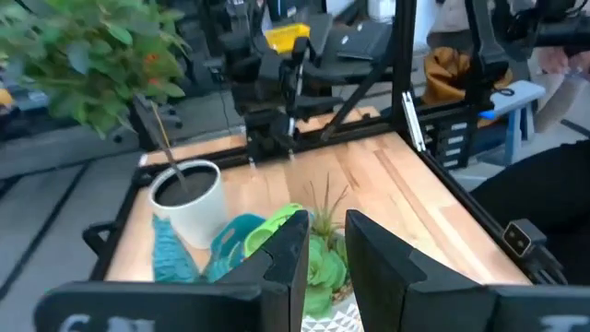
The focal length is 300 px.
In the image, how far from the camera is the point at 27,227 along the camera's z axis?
2100 millimetres

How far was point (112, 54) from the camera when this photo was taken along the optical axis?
1.184ft

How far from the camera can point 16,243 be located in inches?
77.66

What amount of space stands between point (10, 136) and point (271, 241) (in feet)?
14.722

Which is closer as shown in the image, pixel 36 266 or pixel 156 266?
pixel 156 266

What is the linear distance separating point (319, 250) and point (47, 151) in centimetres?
360.9

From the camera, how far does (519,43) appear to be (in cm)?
64.6

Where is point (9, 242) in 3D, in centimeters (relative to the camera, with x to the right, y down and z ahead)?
(-194.6, 49.2, 199.8)

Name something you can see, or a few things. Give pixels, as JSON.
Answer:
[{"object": "cups", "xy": [261, 233]}]

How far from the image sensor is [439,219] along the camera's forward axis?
0.575m

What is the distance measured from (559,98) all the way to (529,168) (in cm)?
57.8

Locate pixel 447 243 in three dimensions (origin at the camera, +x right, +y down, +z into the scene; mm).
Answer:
(268, 133, 530)

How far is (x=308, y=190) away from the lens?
27.46 inches

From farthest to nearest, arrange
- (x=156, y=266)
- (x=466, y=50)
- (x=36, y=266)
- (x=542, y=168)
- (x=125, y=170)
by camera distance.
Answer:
(x=125, y=170)
(x=36, y=266)
(x=466, y=50)
(x=542, y=168)
(x=156, y=266)

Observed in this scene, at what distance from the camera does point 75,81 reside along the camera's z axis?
1.190ft

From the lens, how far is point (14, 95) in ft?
5.350

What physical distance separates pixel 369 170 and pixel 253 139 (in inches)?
11.91
